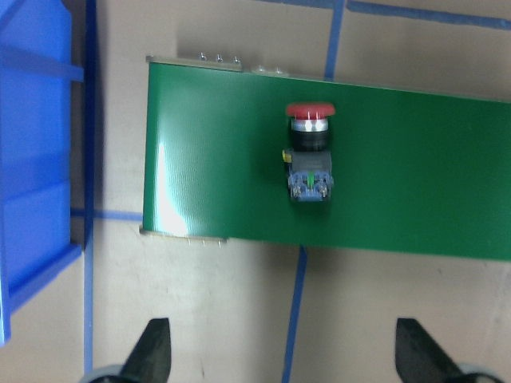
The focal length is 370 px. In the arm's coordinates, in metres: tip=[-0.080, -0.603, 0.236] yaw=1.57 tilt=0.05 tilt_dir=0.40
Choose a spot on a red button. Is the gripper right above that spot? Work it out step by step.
Red button: pixel (310, 155)
Where the gripper would land: (268, 223)
Error right in the picture ≈ 0.037 m
Error up in the picture ≈ 0.062 m
Picture right, in the arm's axes = (cos(yaw), sin(yaw)) = (cos(1.57), sin(1.57)) = (0.001, 1.000)
Picture up, in the arm's axes = (-sin(yaw), cos(yaw)) = (-1.000, 0.001)
Move = error right * picture right + error up * picture up = 0.037 * (0.001, 1.000) + 0.062 * (-1.000, 0.001) = (-0.062, 0.037) m
New position = tip + move = (-0.080, -0.603) + (-0.062, 0.037) = (-0.142, -0.566) m
Length of the move = sqrt((-0.062)^2 + 0.037^2) = 0.072 m
Lined up (within 0.02 m)? 0.072 >= 0.02, so no
